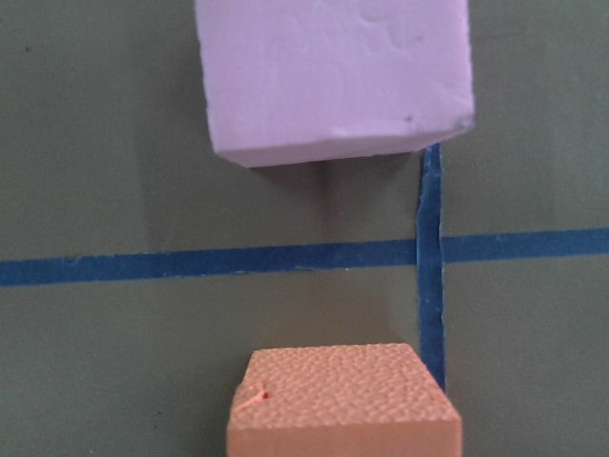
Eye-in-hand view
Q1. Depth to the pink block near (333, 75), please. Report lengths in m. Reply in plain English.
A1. Measured from the camera, the pink block near (333, 75) is 0.104 m away.

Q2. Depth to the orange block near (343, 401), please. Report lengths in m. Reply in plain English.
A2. Measured from the camera, the orange block near (343, 401) is 0.120 m away.

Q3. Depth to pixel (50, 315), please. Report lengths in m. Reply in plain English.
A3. Measured from the camera, pixel (50, 315) is 0.168 m away.

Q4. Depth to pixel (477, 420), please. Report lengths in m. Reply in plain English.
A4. Measured from the camera, pixel (477, 420) is 0.172 m away.

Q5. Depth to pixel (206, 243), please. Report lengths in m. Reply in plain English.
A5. Measured from the camera, pixel (206, 243) is 0.166 m away.

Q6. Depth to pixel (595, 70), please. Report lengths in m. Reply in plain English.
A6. Measured from the camera, pixel (595, 70) is 0.161 m away.

